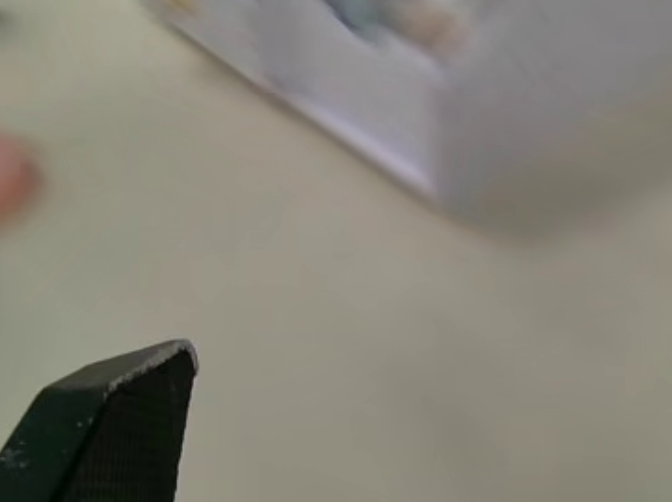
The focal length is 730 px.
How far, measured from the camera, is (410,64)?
281mm

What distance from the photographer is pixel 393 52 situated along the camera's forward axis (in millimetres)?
286

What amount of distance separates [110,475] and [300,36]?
29.3 cm

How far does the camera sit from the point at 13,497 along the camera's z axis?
0.201 ft

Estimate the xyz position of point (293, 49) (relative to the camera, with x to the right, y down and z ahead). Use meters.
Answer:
(-0.020, -0.095, 0.352)

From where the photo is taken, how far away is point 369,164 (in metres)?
0.342

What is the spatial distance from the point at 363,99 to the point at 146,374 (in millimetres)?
254

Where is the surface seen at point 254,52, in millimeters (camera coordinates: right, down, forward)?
(-40, -97, 366)

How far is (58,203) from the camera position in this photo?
348mm

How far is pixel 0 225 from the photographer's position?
0.341 meters

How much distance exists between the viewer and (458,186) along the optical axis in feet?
1.022

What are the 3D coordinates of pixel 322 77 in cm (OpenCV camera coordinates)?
(-0.6, -8.0, 34.3)

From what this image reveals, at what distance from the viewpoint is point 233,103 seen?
388mm

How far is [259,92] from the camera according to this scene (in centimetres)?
39.3

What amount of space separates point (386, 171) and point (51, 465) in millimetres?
282
